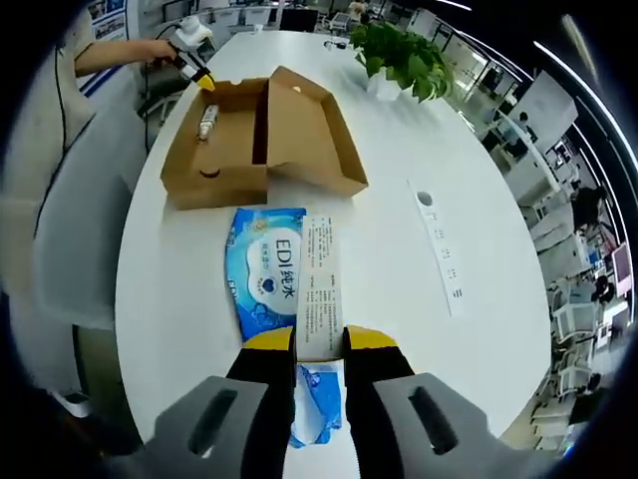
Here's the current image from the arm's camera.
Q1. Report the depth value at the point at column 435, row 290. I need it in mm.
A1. 320 mm.

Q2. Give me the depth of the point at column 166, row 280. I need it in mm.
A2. 241 mm.

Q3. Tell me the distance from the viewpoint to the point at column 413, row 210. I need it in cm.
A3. 38.6 cm.

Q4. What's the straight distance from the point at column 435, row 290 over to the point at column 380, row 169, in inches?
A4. 10.5 in.

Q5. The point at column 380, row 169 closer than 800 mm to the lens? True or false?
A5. True.

